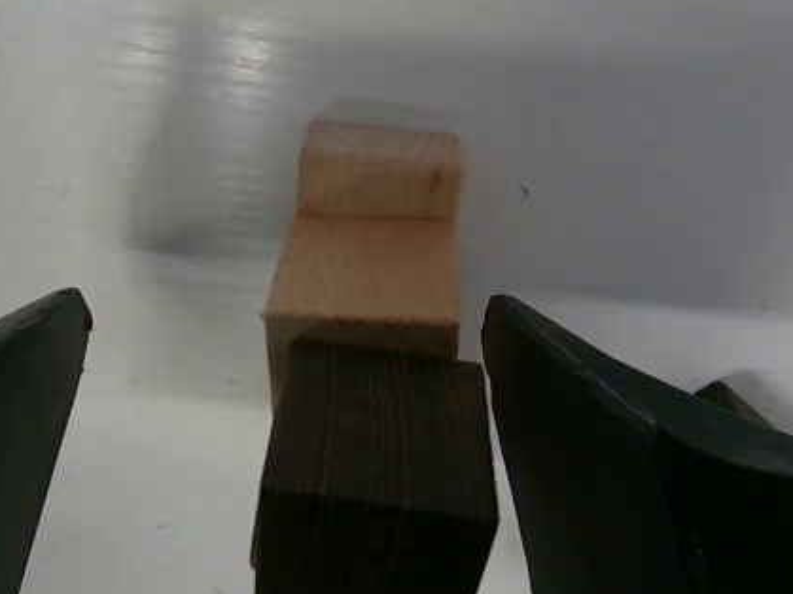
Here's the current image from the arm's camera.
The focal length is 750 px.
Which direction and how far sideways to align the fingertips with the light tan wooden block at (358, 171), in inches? Looks like 0.6 inches right.
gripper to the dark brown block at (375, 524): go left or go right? The dark brown block at (375, 524)? right.
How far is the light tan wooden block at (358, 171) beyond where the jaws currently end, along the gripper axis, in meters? Roughly 0.014 meters.
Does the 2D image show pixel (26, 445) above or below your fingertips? Pixel (26, 445) appears below the fingertips in the 2D image.
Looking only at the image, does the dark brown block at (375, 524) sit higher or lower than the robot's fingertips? The dark brown block at (375, 524) is lower in the image.
